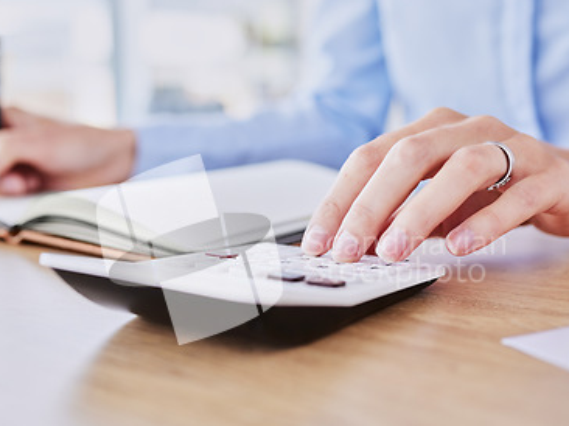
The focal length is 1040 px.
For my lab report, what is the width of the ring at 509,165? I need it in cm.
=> The ring at 509,165: about 2.1cm.
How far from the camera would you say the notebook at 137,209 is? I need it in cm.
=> 55.2cm, roughly.
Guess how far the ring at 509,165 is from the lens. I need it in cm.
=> That's 51.6cm.
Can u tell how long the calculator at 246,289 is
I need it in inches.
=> Somewhere around 6.3in.
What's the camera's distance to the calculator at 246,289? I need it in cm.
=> Its depth is about 40.8cm.
